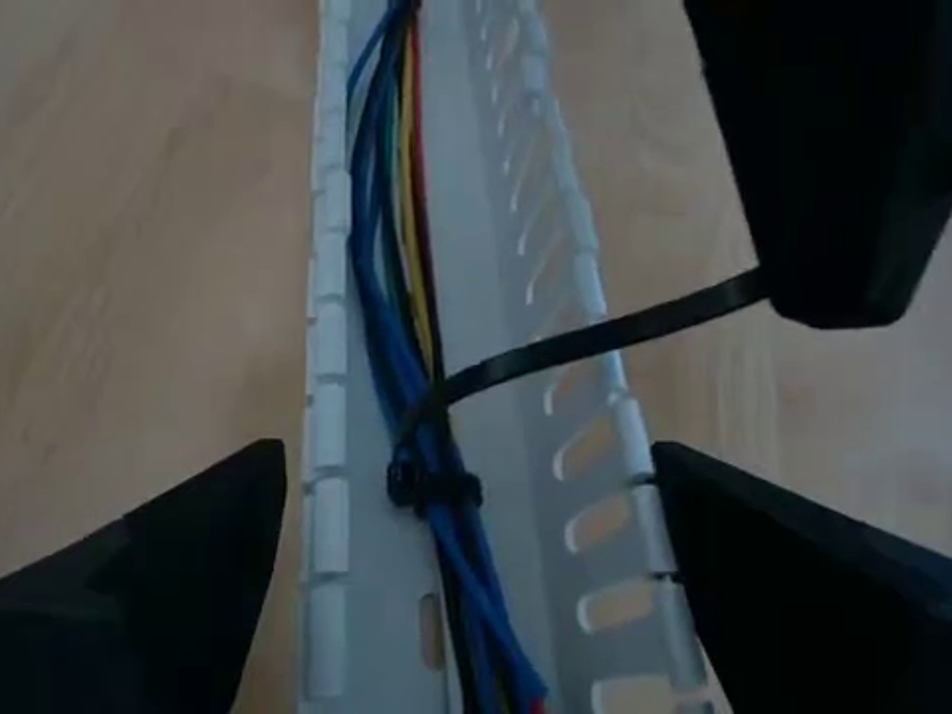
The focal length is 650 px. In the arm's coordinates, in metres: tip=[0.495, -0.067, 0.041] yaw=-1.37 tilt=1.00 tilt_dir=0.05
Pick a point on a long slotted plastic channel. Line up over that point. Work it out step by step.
Long slotted plastic channel: at (367, 588)
Where the gripper would land: (420, 537)
Offset right in the image: about -0.010 m
Offset up in the image: about -0.010 m
Image right, in the arm's axes = (cos(yaw), sin(yaw)) = (cos(-1.37), sin(-1.37)) = (0.199, -0.980)
Image up, in the arm's axes = (-sin(yaw), cos(yaw)) = (0.980, 0.199)
Move = offset right * image right + offset up * image up = -0.010 * (0.199, -0.980) + (-0.010) * (0.980, 0.199) = (-0.012, 0.008) m
New position = tip + move = (0.495, -0.067) + (-0.012, 0.008) = (0.483, -0.059) m
Distance to move = sqrt((-0.012)^2 + 0.008^2) = 0.014 m
Already lined up (within 0.02 m)? 0.014 < 0.02, so yes
